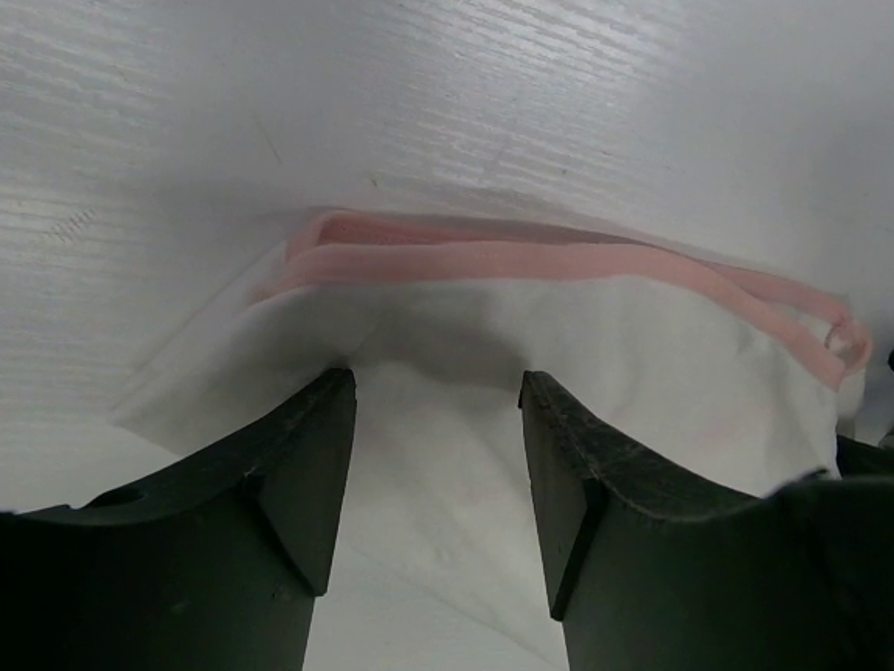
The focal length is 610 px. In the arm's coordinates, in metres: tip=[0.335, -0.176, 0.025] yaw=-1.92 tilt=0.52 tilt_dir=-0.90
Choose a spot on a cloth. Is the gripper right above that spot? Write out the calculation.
Cloth: pixel (720, 364)
Going straight down, the gripper lands at: (427, 362)
Error right in the image ~ 0.092 m
Error up in the image ~ -0.016 m
Image right, in the arm's axes = (cos(yaw), sin(yaw)) = (cos(-1.92), sin(-1.92)) = (-0.342, -0.940)
Image up, in the arm's axes = (-sin(yaw), cos(yaw)) = (0.940, -0.342)
Move = error right * image right + error up * image up = 0.092 * (-0.342, -0.940) + (-0.016) * (0.940, -0.342) = (-0.047, -0.081) m
Goal = tip + move = (0.335, -0.176) + (-0.047, -0.081) = (0.288, -0.257) m
Distance to move = sqrt((-0.047)**2 + (-0.081)**2) = 0.094 m
Lined up (within 0.02 m)? 0.094 >= 0.02, so no
